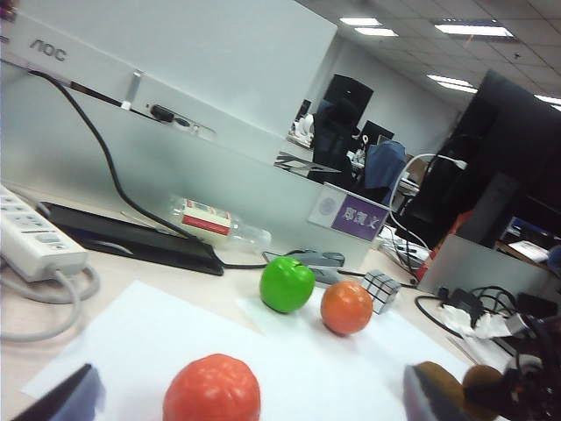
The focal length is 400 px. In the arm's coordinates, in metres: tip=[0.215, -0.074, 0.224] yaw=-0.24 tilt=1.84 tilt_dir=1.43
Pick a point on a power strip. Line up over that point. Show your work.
Power strip: at (38, 249)
Where the gripper would land: below the image
Offset right in the image ≈ -0.200 m
Offset up in the image ≈ 0.297 m
Image right, in the arm's axes = (cos(yaw), sin(yaw)) = (cos(-0.24), sin(-0.24)) = (0.971, -0.238)
Image up, in the arm's axes = (-sin(yaw), cos(yaw)) = (0.238, 0.971)
Move = offset right × image right + offset up × image up = -0.200 × (0.971, -0.238) + 0.297 × (0.238, 0.971) = (-0.124, 0.336) m
Goal = tip + move = (0.215, -0.074) + (-0.124, 0.336) = (0.091, 0.262) m
Distance to move = √((-0.124)² + 0.336²) = 0.358 m
Lined up to begin with (within 0.02 m)? 0.358 ≥ 0.02, so no
